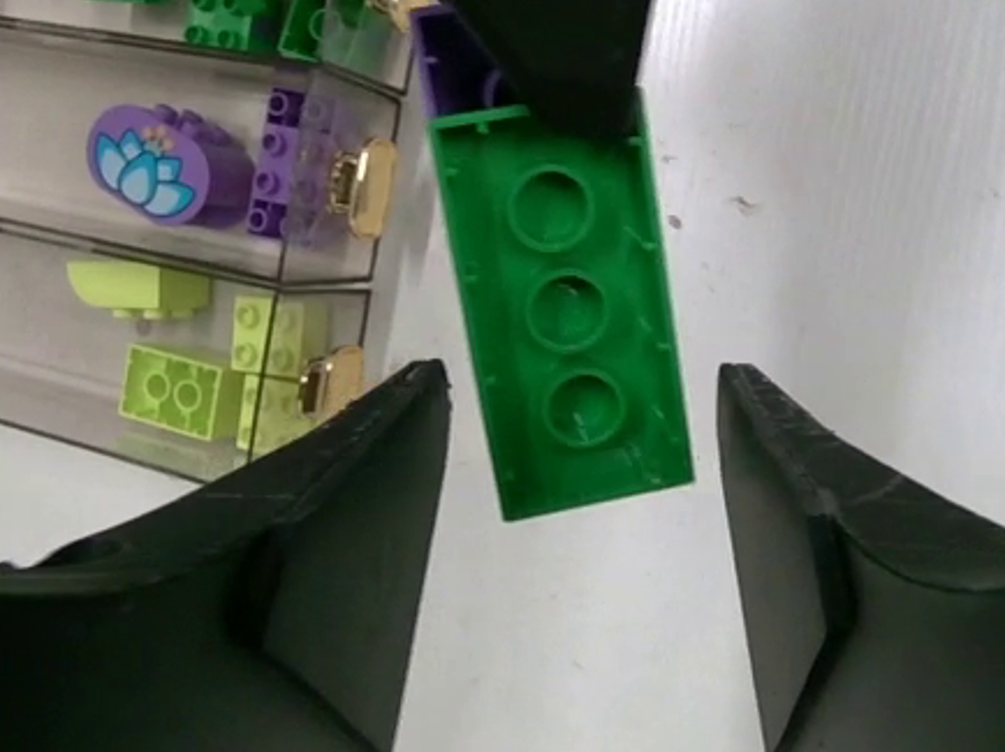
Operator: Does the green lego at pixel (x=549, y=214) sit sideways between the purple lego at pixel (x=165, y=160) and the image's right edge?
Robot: yes
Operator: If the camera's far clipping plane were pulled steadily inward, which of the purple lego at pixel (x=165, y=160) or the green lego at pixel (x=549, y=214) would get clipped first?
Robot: the purple lego
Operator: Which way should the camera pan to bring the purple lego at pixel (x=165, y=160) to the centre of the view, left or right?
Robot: left
